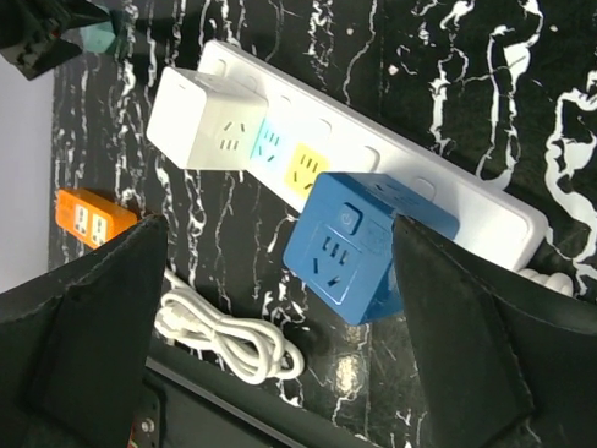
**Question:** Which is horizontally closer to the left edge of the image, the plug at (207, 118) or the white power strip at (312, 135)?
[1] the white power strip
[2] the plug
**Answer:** 2

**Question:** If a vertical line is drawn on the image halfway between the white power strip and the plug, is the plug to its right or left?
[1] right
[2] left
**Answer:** 2

